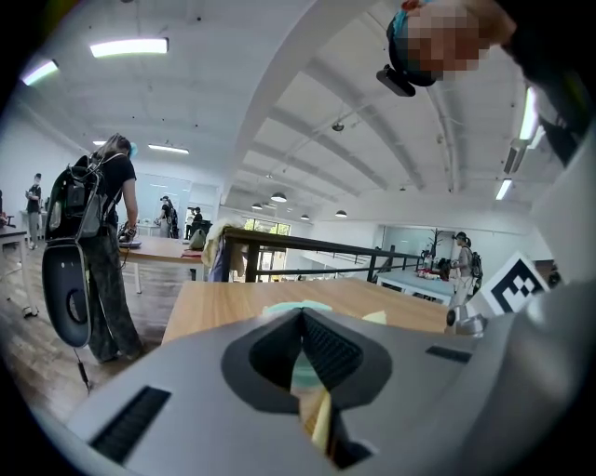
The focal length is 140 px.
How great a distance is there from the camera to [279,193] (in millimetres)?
4086

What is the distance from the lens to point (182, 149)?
256.4 cm

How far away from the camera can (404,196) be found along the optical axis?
4.52 meters

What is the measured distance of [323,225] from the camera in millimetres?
6523

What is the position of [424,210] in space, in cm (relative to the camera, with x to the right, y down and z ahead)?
(459.7, -102.4, 402.8)

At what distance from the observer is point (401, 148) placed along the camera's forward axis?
8.481 ft

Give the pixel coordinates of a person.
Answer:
(103, 233)

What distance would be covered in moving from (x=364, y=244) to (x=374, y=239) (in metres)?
0.47

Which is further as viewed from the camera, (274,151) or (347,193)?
(347,193)

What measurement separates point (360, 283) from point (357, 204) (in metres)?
5.54

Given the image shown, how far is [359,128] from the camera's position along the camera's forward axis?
2.51m

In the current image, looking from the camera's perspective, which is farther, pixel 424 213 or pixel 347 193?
pixel 347 193

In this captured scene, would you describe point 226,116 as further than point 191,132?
No

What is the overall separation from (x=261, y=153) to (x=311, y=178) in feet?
6.80

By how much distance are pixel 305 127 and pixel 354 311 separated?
3.69 m

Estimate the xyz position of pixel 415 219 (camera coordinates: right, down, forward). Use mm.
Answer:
(4340, -693, 4238)

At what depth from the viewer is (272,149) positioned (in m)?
3.78

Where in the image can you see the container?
(299, 371)

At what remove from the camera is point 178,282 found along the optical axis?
1.81 metres
